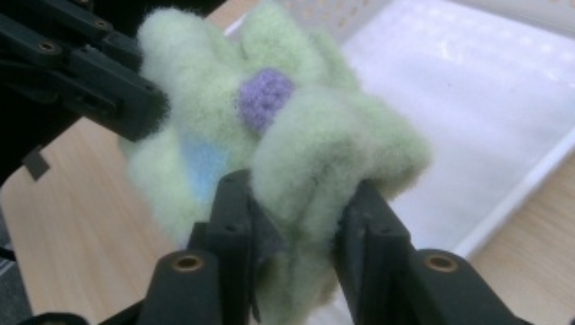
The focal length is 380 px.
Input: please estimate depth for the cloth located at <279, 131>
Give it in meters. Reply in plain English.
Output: The z-distance from the camera to the cloth located at <279, 131> is 0.082 m.
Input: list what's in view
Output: fuzzy green fabric item, black grippers, white tray, wood-look table
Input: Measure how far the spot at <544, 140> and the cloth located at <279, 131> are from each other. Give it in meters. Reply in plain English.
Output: The spot at <544, 140> and the cloth located at <279, 131> are 0.236 m apart.
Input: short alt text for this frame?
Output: Robot grippers handling a fuzzy item over a table
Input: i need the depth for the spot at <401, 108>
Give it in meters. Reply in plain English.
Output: From the viewpoint of this photo, the spot at <401, 108> is 0.296 m away.
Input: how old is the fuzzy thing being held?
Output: Can't tell its age from a photo.
